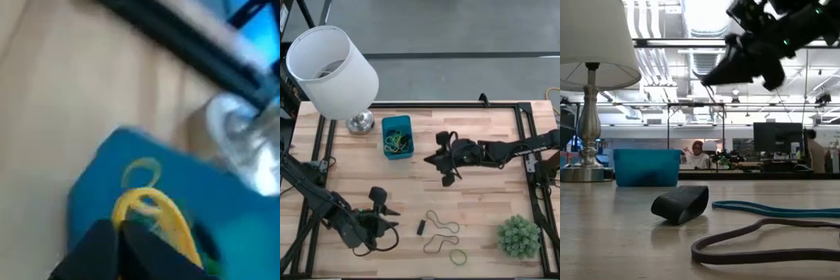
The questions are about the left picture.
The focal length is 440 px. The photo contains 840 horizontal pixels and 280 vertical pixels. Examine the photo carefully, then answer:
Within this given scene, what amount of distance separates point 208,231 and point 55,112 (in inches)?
6.66

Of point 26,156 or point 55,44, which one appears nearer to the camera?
point 26,156

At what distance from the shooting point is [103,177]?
0.984 feet

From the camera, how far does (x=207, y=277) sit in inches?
2.97

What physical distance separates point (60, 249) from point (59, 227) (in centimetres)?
1.6

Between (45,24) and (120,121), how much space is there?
0.391ft

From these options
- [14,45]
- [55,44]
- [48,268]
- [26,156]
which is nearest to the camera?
[48,268]

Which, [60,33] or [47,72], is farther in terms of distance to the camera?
[60,33]

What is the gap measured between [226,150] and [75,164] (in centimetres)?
16.9

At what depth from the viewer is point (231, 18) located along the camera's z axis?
1.494 m

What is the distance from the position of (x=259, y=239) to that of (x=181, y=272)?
33.2 centimetres

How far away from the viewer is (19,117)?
1.116ft

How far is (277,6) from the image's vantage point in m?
1.302

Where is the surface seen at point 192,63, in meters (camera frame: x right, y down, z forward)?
(0.062, -0.094, 0.569)

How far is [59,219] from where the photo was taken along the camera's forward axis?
31.1 cm

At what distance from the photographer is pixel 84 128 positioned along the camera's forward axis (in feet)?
1.256

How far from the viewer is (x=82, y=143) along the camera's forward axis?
1.215ft

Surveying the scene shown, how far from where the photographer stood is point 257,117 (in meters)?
0.469

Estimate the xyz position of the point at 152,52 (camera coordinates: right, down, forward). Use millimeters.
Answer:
(13, -102, 534)

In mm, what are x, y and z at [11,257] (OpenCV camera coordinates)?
(-81, 74, 269)

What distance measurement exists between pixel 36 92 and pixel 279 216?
22.9 cm

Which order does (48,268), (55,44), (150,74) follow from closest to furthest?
(48,268), (55,44), (150,74)
